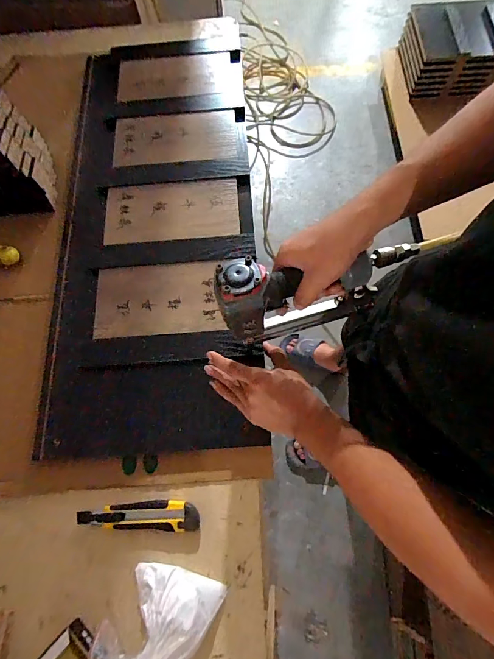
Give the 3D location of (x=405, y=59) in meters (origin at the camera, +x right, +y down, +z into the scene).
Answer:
(0.746, -1.267, 1.633)

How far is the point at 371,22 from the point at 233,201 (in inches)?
86.82

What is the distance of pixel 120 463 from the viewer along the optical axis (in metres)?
0.537

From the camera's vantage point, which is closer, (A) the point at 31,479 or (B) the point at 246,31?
(A) the point at 31,479

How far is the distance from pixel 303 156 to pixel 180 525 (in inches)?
67.97

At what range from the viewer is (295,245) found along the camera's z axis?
0.417 metres

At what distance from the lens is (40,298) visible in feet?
2.067

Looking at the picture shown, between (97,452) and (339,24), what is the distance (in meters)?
2.603

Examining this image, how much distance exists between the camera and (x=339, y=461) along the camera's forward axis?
412mm

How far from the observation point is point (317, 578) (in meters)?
1.179

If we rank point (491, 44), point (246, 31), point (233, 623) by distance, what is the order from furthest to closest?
point (246, 31)
point (491, 44)
point (233, 623)

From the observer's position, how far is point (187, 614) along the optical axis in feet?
1.437

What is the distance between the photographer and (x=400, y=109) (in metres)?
1.646

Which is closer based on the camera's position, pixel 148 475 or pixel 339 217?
pixel 339 217

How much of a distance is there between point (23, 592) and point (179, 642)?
0.762 ft

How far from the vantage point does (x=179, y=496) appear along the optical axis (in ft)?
1.691

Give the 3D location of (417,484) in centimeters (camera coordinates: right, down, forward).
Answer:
(16.6, 15.1, 33.7)

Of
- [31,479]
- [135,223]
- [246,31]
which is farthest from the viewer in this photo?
[246,31]

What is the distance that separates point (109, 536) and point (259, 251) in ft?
4.103

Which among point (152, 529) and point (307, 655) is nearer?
point (152, 529)

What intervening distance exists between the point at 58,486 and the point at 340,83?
7.303ft

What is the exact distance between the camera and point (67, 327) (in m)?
0.589

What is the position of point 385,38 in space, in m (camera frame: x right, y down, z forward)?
(0.789, -1.660, 1.978)
